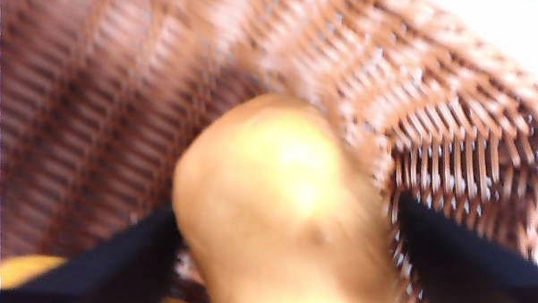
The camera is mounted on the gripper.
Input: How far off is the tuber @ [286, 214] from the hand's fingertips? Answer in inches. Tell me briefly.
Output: Straight-line range from the fingertips to the tuber @ [286, 214]: 1.5 inches.
